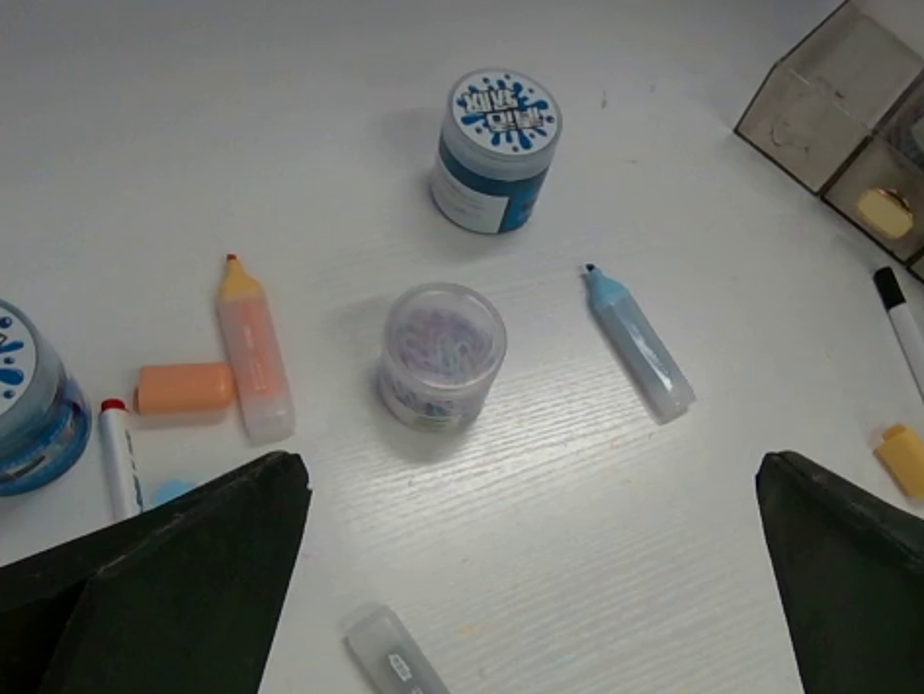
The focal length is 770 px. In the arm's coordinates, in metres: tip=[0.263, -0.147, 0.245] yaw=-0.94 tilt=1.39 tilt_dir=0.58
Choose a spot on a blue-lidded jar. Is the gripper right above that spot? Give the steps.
Blue-lidded jar: pixel (10, 415)
Spot straight below the gripper: (423, 651)
Gap right in the picture: about -0.164 m
Gap up in the picture: about 0.068 m
Picture right, in the arm's axes = (cos(yaw), sin(yaw)) = (cos(-0.94), sin(-0.94)) = (0.590, -0.808)
Picture up, in the arm's axes = (-sin(yaw), cos(yaw)) = (0.808, 0.590)
Move = gap right * picture right + gap up * picture up = -0.164 * (0.590, -0.808) + 0.068 * (0.808, 0.590) = (-0.042, 0.173) m
Goal = tip + move = (0.263, -0.147) + (-0.042, 0.173) = (0.221, 0.026) m
Distance to move = sqrt((-0.042)^2 + 0.173^2) = 0.178 m
Lined up (within 0.02 m)? 0.178 >= 0.02, so no
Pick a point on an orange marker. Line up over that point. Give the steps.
Orange marker: pixel (245, 313)
Spot straight below the gripper: (423, 651)
Gap right in the picture: about -0.102 m
Gap up in the picture: about 0.156 m
Picture right, in the arm's axes = (cos(yaw), sin(yaw)) = (cos(-0.94), sin(-0.94)) = (0.590, -0.808)
Picture up, in the arm's axes = (-sin(yaw), cos(yaw)) = (0.808, 0.590)
Move = gap right * picture right + gap up * picture up = -0.102 * (0.590, -0.808) + 0.156 * (0.808, 0.590) = (0.066, 0.174) m
Goal = tip + move = (0.263, -0.147) + (0.066, 0.174) = (0.329, 0.027) m
Distance to move = sqrt(0.066^2 + 0.174^2) = 0.186 m
Lined up before moving (within 0.02 m)? 0.186 >= 0.02, so no
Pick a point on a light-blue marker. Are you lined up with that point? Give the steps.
Light-blue marker: pixel (643, 352)
Spot straight below the gripper: (423, 651)
Gap right in the picture: about 0.111 m
Gap up in the picture: about 0.166 m
Picture right, in the arm's axes = (cos(yaw), sin(yaw)) = (cos(-0.94), sin(-0.94)) = (0.590, -0.808)
Picture up, in the arm's axes = (-sin(yaw), cos(yaw)) = (0.808, 0.590)
Move = gap right * picture right + gap up * picture up = 0.111 * (0.590, -0.808) + 0.166 * (0.808, 0.590) = (0.200, 0.008) m
Goal = tip + move = (0.263, -0.147) + (0.200, 0.008) = (0.463, -0.139) m
Distance to move = sqrt(0.200^2 + 0.008^2) = 0.200 m
Lined up (within 0.02 m)? 0.200 >= 0.02, so no
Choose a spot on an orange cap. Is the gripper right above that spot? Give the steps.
Orange cap: pixel (170, 390)
Spot straight below the gripper: (423, 651)
Gap right in the picture: about -0.126 m
Gap up in the picture: about 0.108 m
Picture right, in the arm's axes = (cos(yaw), sin(yaw)) = (cos(-0.94), sin(-0.94)) = (0.590, -0.808)
Picture up, in the arm's axes = (-sin(yaw), cos(yaw)) = (0.808, 0.590)
Move = gap right * picture right + gap up * picture up = -0.126 * (0.590, -0.808) + 0.108 * (0.808, 0.590) = (0.013, 0.166) m
Goal = tip + move = (0.263, -0.147) + (0.013, 0.166) = (0.276, 0.019) m
Distance to move = sqrt(0.013^2 + 0.166^2) = 0.167 m
Lined up (within 0.02 m)? 0.167 >= 0.02, so no
